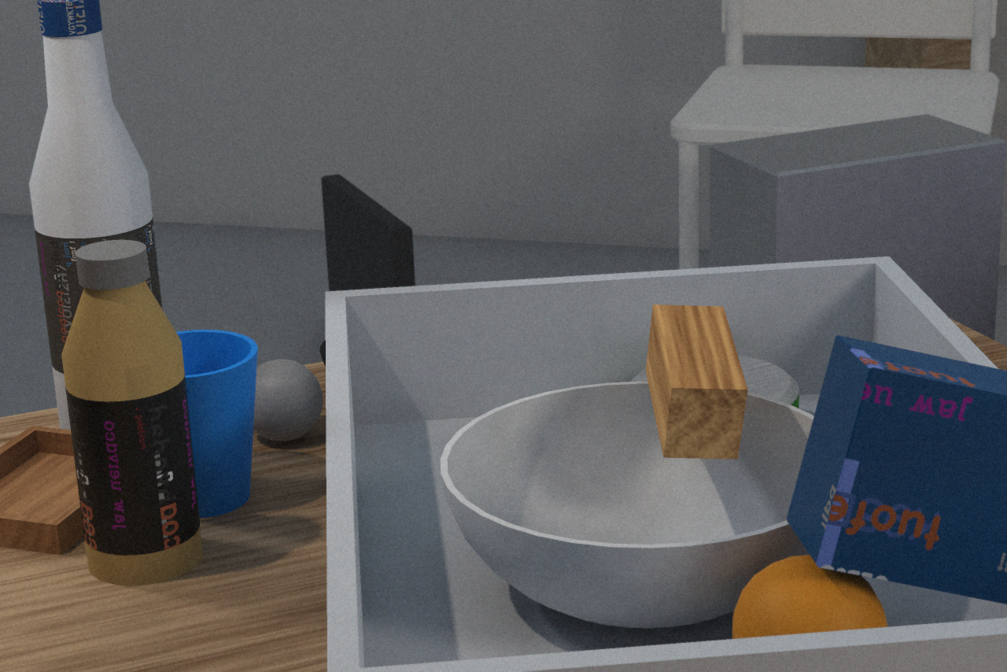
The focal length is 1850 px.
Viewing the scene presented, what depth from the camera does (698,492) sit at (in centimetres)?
84.4

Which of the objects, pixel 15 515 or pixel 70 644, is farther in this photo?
pixel 15 515

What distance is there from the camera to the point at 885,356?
675 millimetres

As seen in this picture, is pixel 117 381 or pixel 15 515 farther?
pixel 15 515

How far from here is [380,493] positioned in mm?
895

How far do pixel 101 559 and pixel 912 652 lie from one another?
1.250 ft

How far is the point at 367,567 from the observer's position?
82.2 centimetres

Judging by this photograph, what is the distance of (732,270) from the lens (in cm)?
97.2

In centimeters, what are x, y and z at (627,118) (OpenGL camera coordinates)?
(23.6, 41.5, -351.9)

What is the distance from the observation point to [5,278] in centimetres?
355.2

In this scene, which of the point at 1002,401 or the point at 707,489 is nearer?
the point at 1002,401

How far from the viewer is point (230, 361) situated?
2.970 feet

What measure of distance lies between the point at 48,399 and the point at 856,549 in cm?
243.5

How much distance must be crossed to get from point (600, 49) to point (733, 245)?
122.6 cm

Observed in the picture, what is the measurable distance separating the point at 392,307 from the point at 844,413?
34.5 cm

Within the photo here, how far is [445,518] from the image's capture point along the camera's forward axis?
0.866 metres

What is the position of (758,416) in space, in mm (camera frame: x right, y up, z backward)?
(116, -37, -836)

